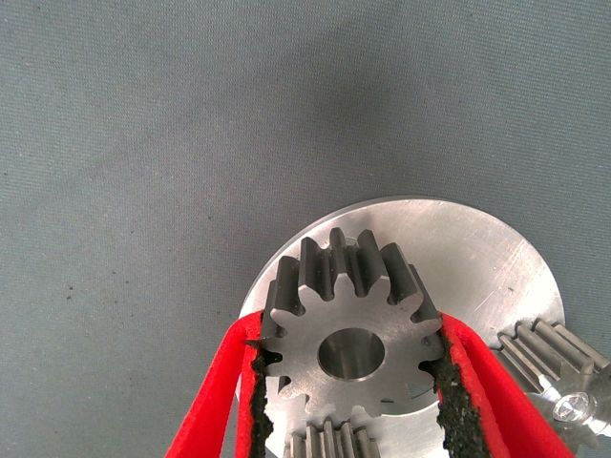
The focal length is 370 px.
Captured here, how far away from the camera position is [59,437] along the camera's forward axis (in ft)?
0.538

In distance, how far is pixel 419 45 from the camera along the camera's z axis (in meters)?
0.127

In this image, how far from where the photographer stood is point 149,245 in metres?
0.141

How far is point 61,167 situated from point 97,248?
32 millimetres

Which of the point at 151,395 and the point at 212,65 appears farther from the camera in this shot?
the point at 151,395

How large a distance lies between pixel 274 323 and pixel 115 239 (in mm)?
89

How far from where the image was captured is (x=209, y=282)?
147 mm

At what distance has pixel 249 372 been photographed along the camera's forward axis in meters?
0.076

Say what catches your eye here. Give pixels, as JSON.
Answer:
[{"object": "smaller gear", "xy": [350, 329]}]

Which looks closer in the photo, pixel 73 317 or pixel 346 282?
pixel 346 282

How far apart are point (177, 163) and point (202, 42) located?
0.042 m

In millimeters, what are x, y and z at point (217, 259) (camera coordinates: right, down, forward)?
(-37, 10, 144)

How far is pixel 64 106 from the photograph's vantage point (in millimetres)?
125

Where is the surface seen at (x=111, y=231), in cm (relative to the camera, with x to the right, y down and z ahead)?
(-7.5, -0.1, 13.9)

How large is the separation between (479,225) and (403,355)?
7.6 centimetres

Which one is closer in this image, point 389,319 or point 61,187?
point 389,319

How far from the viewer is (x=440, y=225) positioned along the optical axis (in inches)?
5.44

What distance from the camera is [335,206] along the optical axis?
0.464 ft
